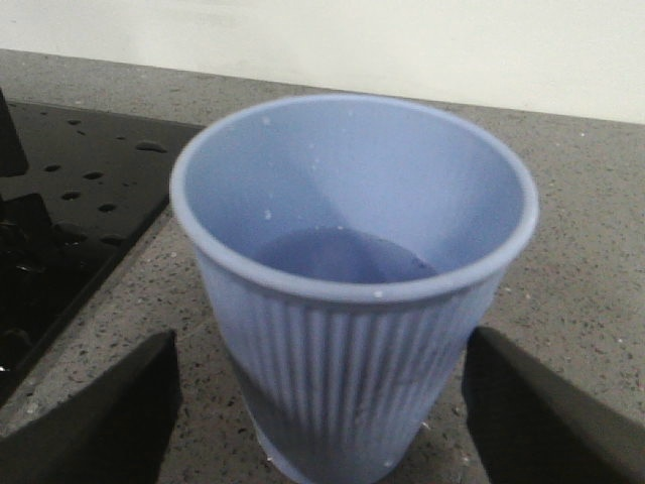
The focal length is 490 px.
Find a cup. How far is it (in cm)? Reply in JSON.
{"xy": [357, 224], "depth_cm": 15.6}
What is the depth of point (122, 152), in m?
0.31
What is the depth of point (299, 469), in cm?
14.5
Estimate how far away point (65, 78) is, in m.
0.41
